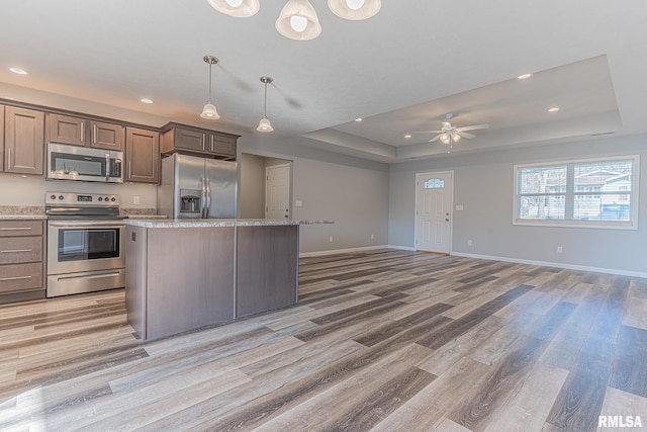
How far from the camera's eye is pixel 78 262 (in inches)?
144

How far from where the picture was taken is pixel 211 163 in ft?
15.1

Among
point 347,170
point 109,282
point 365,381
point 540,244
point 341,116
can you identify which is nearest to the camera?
point 365,381

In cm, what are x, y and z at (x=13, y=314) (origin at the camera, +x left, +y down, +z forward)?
(304, 96, 297)

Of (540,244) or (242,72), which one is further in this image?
(540,244)

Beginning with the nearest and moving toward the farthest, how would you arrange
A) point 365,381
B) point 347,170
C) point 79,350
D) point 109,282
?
point 365,381 → point 79,350 → point 109,282 → point 347,170

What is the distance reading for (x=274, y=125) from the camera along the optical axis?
16.8 feet

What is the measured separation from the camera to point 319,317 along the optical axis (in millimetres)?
2994

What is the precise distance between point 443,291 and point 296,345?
7.96 ft

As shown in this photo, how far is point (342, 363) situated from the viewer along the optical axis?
2.10m

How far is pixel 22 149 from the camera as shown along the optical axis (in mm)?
3492

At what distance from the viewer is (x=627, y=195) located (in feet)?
17.7

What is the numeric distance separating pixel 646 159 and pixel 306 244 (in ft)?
20.8

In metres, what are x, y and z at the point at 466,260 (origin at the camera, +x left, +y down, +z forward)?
(-3.17, 0.99, 6.71)

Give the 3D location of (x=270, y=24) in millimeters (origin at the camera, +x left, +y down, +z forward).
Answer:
(421, -1515, 2400)

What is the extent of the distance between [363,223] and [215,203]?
14.6 ft

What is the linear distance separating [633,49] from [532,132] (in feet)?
11.5

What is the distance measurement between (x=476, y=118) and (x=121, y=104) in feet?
18.7

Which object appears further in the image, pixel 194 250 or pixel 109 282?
pixel 109 282

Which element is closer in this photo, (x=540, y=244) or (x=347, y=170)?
(x=540, y=244)

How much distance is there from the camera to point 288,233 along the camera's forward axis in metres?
3.29

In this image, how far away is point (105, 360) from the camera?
6.84 feet

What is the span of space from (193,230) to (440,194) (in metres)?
6.68
